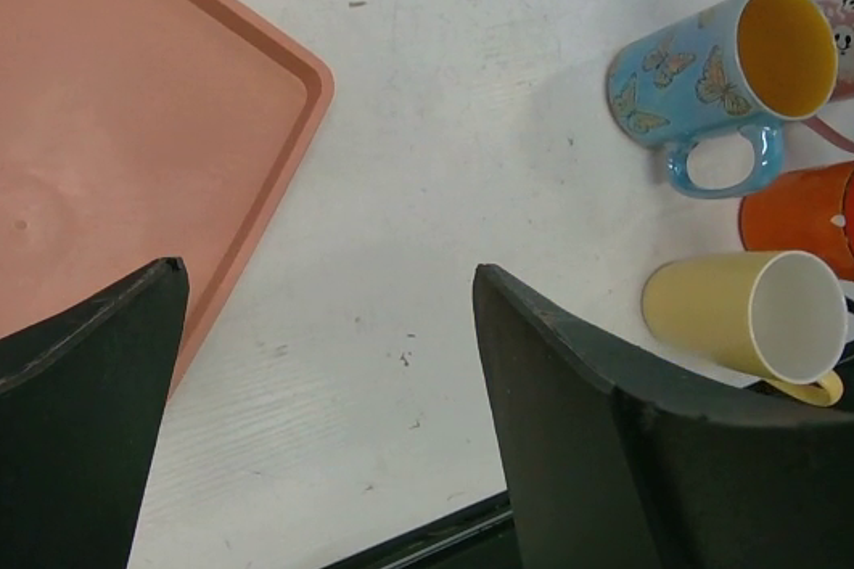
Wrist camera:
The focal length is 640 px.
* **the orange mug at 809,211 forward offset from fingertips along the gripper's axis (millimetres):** 201
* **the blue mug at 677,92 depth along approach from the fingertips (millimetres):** 237
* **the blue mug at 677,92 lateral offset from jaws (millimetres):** 217 right
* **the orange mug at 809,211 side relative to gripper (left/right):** right
